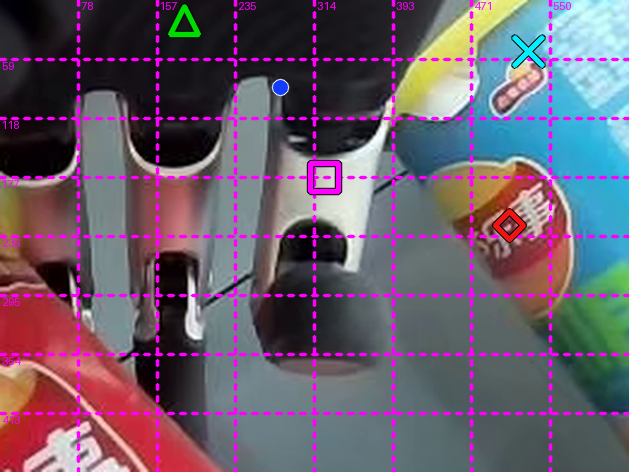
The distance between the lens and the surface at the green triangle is 8.0 cm.
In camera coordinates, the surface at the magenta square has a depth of 13.1 cm.
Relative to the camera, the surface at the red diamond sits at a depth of 24.8 cm.
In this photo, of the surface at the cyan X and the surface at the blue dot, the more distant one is the surface at the cyan X.
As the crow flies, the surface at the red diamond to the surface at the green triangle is 18.2 cm.
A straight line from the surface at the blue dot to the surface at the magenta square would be 1.7 cm long.
